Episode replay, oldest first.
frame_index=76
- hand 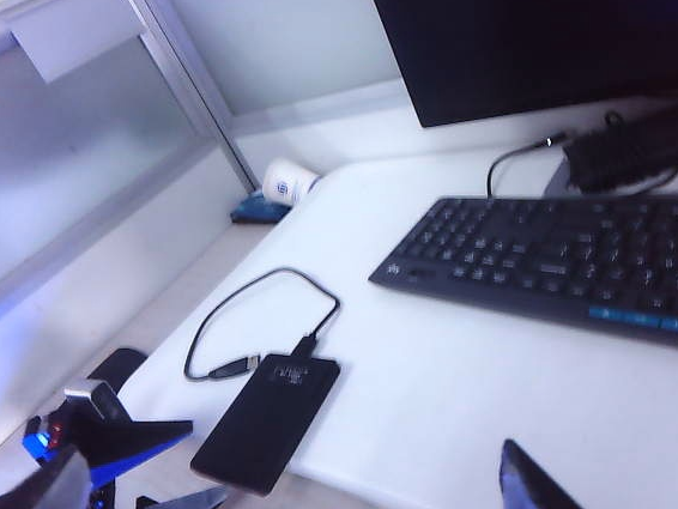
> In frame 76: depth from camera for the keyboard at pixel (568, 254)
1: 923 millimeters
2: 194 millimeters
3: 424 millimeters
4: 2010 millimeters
3
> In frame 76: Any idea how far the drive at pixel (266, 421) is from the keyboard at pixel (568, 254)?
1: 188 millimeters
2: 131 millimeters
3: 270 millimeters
3
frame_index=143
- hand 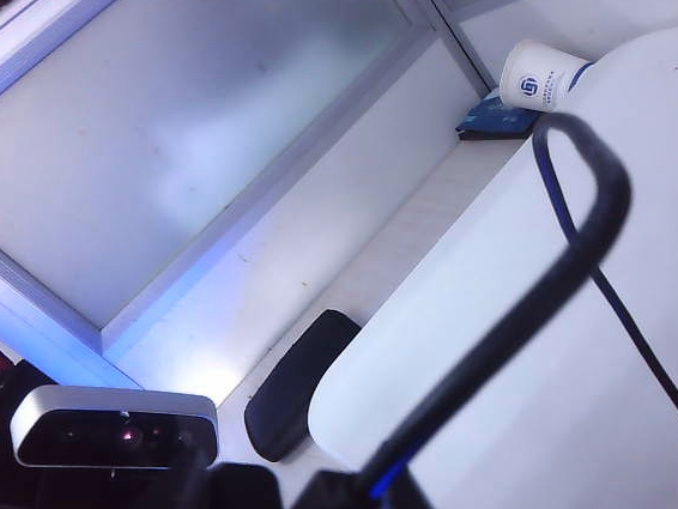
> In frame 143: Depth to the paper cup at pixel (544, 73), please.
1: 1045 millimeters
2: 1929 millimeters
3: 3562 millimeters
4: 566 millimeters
4
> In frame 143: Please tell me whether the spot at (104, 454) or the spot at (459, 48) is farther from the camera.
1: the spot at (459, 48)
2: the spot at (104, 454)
1
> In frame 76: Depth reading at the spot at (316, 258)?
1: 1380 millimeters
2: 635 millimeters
2
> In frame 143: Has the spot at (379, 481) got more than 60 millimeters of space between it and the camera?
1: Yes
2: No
1
